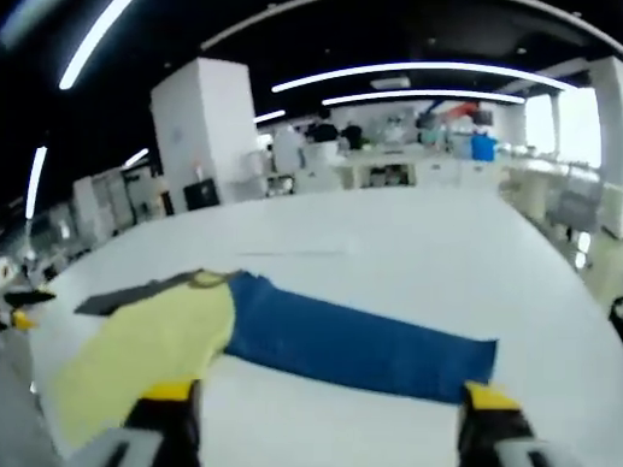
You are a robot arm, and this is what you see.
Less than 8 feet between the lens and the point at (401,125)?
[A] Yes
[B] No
[B]

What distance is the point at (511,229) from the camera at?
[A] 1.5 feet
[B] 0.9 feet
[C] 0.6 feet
[A]

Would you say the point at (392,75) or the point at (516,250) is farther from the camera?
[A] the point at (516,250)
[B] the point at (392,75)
[B]

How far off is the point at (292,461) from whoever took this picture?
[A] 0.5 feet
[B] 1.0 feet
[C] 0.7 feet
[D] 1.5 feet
[A]

